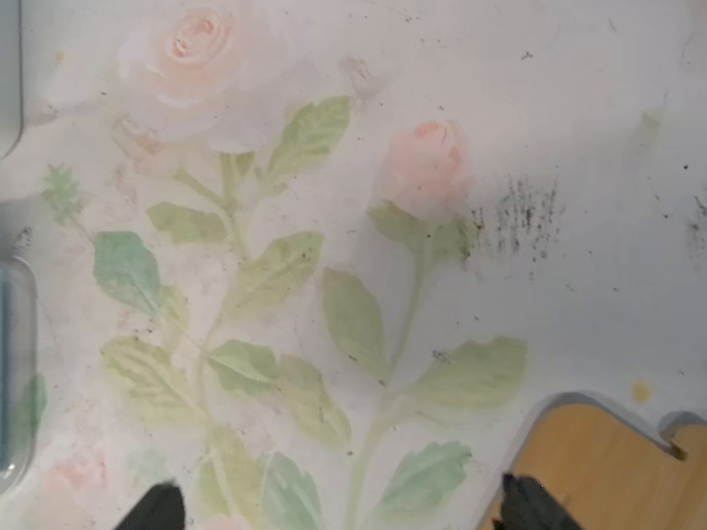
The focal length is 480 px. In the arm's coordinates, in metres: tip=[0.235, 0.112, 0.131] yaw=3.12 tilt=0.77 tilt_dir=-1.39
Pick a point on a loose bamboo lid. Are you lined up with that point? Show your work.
Loose bamboo lid: pixel (672, 521)
Where the gripper would land if lowered vertically: (383, 433)
Gap right in the image ≈ 0.111 m
Gap up in the image ≈ -0.026 m
Image right, in the arm's axes = (cos(yaw), sin(yaw)) = (cos(3.12), sin(3.12)) = (-1.000, 0.022)
Image up, in the arm's axes = (-sin(yaw), cos(yaw)) = (-0.022, -1.000)
Move = gap right × image right + gap up × image up = 0.111 × (-1.000, 0.022) + (-0.026) × (-0.022, -1.000) = (-0.110, 0.028) m
Target = tip + move = (0.235, 0.112) + (-0.110, 0.028) = (0.125, 0.140) m
Distance to move = √((-0.110)² + 0.028²) = 0.114 m
Lined up (within 0.02 m)? 0.114 ≥ 0.02, so no
